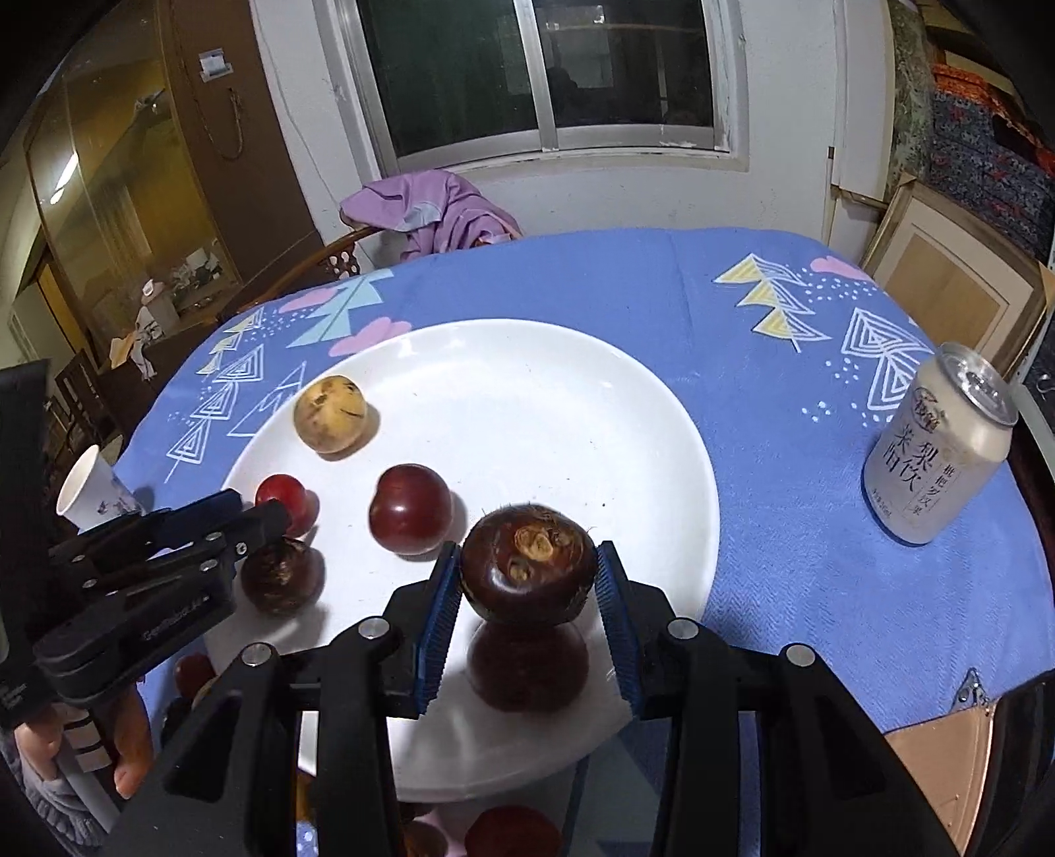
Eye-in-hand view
To reach the yellow-brown fruit at column 330, row 414, the white plate at column 528, row 383 would have to move horizontally in the image, toward the left.
Horizontal move in the image needed to bring the red tomato at column 281, row 495 to the white plate at column 528, row 383: right.
the dark red plum is the destination; in depth from the camera, the white plate at column 528, row 383 goes closer
